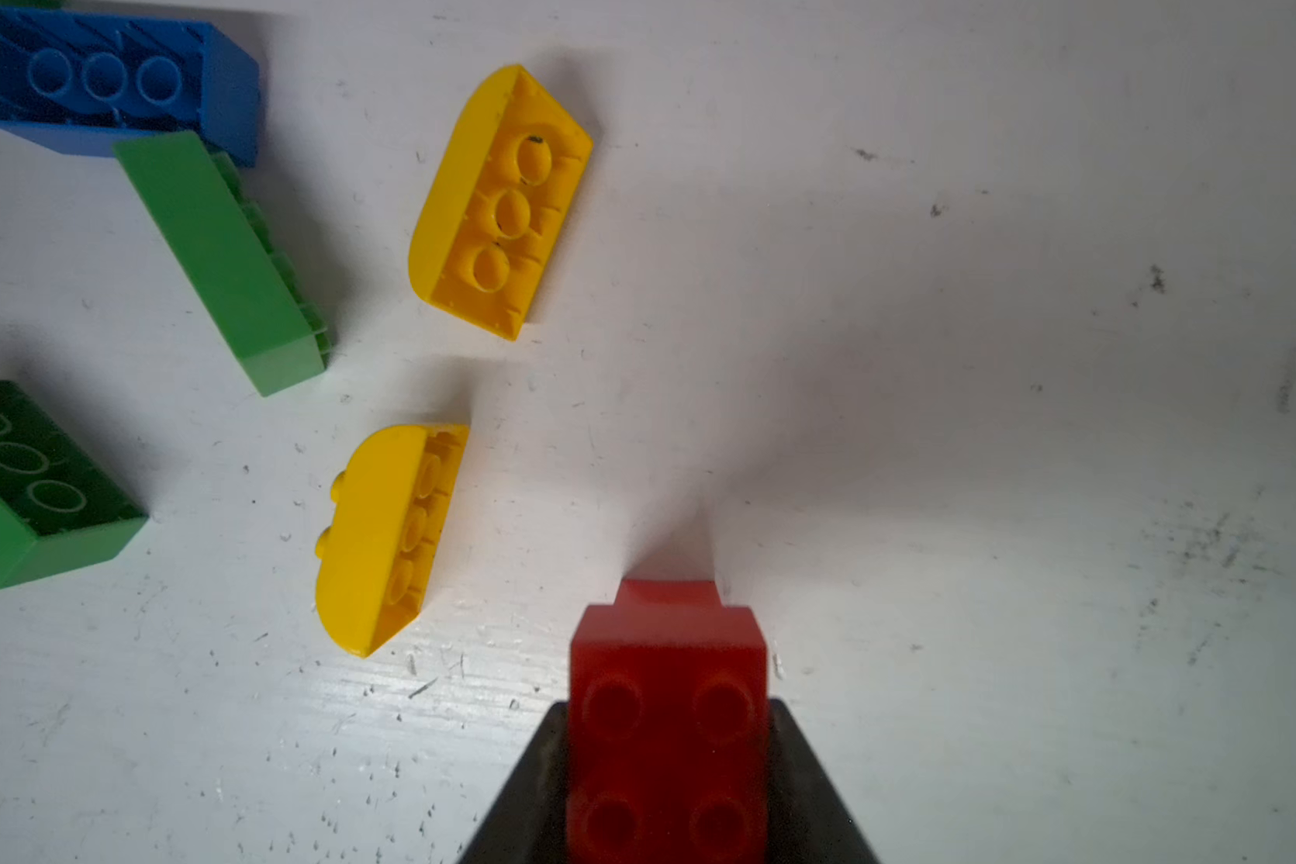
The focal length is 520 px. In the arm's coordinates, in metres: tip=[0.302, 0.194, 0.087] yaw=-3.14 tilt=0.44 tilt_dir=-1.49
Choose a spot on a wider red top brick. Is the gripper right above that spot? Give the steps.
Wider red top brick: at (668, 745)
Where the gripper would land: (670, 729)
Error right in the image ≈ 0.001 m
Error up in the image ≈ 0.007 m (as if seen from straight overhead; perspective puts the point's pixel below the landing spot)
Image right, in the arm's axes = (cos(yaw), sin(yaw)) = (cos(-3.14), sin(-3.14)) = (-1.000, -0.002)
Image up, in the arm's axes = (-sin(yaw), cos(yaw)) = (0.002, -1.000)
Move = error right × image right + error up × image up = 0.001 × (-1.000, -0.002) + 0.007 × (0.002, -1.000) = (-0.001, -0.007) m
Goal = tip + move = (0.302, 0.194) + (-0.001, -0.007) = (0.301, 0.187) m
Distance to move = √((-0.001)² + (-0.007)²) = 0.007 m
Lined up (within 0.02 m)? 0.007 < 0.02, so yes
